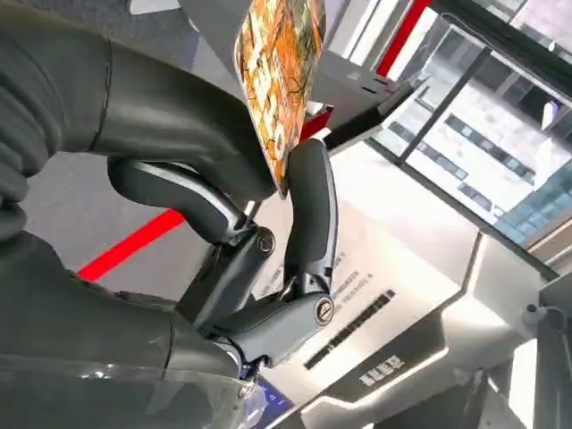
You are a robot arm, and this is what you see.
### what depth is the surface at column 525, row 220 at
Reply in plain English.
3.72 meters.

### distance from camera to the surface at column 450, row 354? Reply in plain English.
Roughly 3.27 meters from the viewpoint.

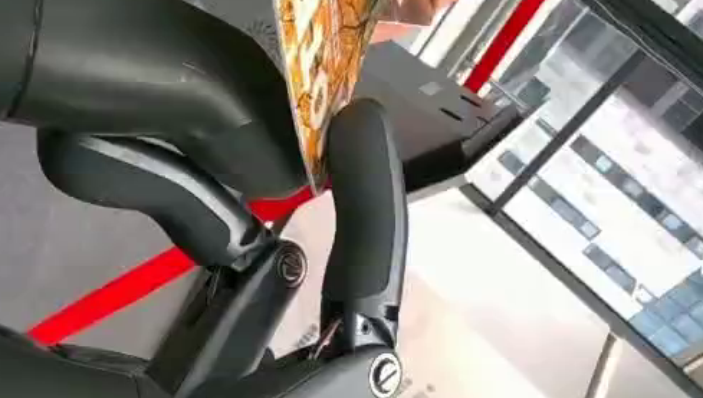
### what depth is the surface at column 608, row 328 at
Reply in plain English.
3.63 meters.

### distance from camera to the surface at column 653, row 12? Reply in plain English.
Roughly 3.02 meters from the viewpoint.

